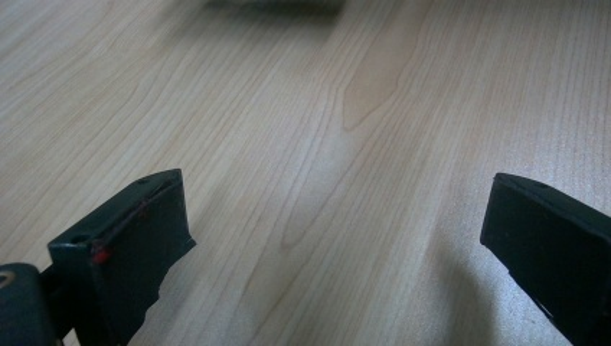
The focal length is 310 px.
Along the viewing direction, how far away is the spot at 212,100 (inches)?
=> Maybe 6.6 in.
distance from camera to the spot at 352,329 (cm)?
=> Somewhere near 10.2 cm.
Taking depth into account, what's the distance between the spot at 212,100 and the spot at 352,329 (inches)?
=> Around 5.1 in.
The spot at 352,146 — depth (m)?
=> Estimated at 0.138 m.
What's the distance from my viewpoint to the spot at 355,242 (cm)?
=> Looks like 11.6 cm.
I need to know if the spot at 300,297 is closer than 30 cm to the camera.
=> Yep
